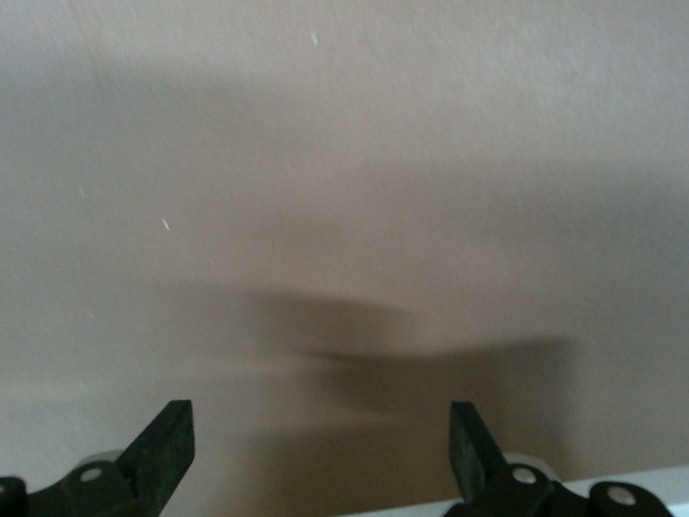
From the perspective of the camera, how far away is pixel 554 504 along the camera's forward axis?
0.326 ft

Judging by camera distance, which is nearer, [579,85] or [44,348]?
[579,85]

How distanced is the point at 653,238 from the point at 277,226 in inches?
6.30

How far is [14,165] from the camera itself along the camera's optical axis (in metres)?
0.175

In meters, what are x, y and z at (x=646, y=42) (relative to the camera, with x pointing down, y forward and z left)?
(-0.079, 0.156, -0.110)

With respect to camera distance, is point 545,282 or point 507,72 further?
point 545,282

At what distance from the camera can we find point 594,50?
15.7 cm

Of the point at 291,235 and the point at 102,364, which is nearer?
the point at 291,235

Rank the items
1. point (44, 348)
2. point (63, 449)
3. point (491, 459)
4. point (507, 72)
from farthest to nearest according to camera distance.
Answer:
point (63, 449) → point (44, 348) → point (507, 72) → point (491, 459)

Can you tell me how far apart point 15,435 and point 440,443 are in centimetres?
21.9

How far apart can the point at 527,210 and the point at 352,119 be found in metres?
0.081

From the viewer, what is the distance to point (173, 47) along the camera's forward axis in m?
0.159

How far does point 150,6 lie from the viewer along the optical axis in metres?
0.154

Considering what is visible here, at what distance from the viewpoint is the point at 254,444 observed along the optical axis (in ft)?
0.737

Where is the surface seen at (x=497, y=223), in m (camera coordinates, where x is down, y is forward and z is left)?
(-0.015, 0.181, -0.064)

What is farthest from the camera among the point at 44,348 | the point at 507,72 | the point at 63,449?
the point at 63,449

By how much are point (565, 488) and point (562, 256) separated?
104 mm

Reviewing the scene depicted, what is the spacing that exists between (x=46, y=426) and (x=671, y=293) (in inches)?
12.14

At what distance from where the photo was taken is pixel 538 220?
18.1 centimetres

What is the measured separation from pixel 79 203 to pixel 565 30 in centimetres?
20.0

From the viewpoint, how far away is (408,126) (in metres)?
0.168

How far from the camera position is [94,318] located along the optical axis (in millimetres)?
199

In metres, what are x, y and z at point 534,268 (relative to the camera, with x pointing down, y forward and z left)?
(0.004, 0.188, -0.083)
